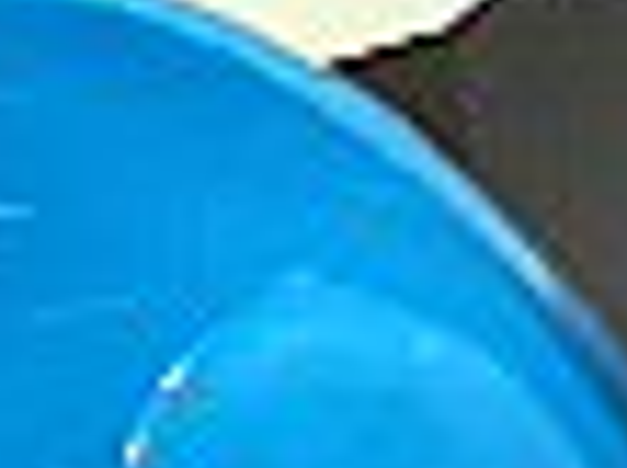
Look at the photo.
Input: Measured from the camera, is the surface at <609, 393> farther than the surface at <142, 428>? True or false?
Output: False.
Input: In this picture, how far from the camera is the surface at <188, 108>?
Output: 147 millimetres.
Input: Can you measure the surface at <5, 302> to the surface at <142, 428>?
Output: 34 millimetres.
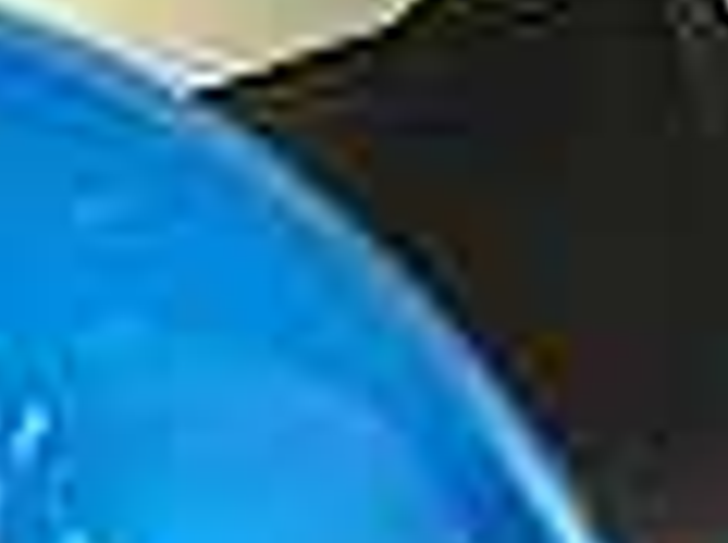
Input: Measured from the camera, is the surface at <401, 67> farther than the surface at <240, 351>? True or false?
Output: True.
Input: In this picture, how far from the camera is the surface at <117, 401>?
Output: 181 millimetres.
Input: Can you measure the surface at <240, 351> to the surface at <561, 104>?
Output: 326 millimetres.
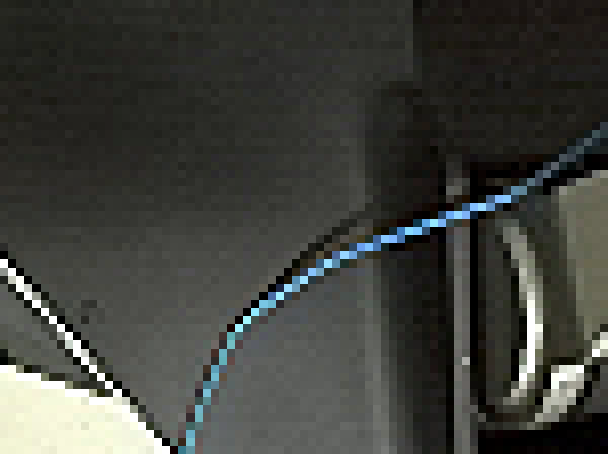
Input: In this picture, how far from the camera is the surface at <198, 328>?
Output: 376 millimetres.
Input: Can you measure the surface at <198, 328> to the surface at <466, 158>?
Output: 188 millimetres.
